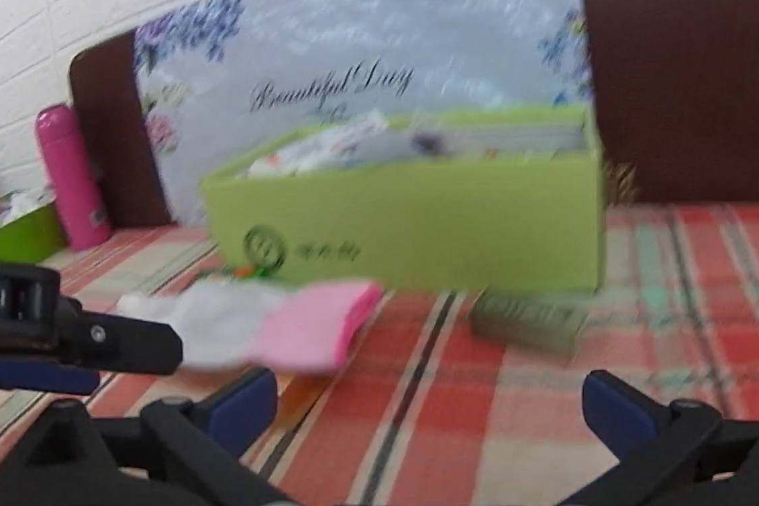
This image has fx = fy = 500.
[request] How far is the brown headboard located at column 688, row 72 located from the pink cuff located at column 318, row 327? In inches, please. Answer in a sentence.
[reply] distance from the brown headboard located at column 688, row 72 to the pink cuff located at column 318, row 327 is roughly 14.3 in
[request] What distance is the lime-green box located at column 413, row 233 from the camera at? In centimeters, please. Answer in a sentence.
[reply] The lime-green box located at column 413, row 233 appears at a camera distance of 31.2 cm.
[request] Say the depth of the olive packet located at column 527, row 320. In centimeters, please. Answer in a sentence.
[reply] From the viewpoint of this photo, the olive packet located at column 527, row 320 is 25.6 cm away.
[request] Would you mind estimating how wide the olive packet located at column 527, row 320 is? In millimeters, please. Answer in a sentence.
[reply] Width-wise, the olive packet located at column 527, row 320 comes in at 27 mm.
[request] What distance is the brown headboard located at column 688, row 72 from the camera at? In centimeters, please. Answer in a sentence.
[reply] The distance from the camera to the brown headboard located at column 688, row 72 is 37.0 cm.
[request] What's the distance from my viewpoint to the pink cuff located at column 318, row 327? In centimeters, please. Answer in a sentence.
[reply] The distance from the camera to the pink cuff located at column 318, row 327 is 23.6 cm.
